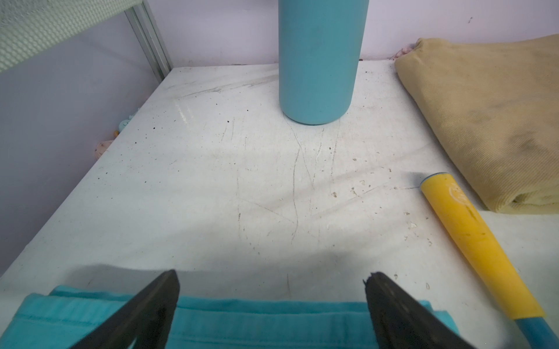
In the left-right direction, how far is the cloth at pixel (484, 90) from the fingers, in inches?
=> 10.0 inches to the right
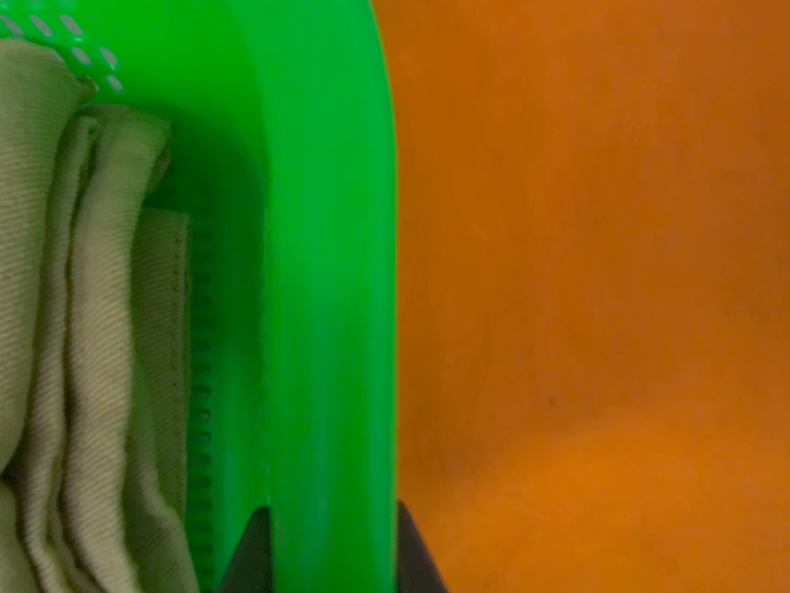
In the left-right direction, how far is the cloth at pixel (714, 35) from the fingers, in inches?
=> 4.5 inches to the right
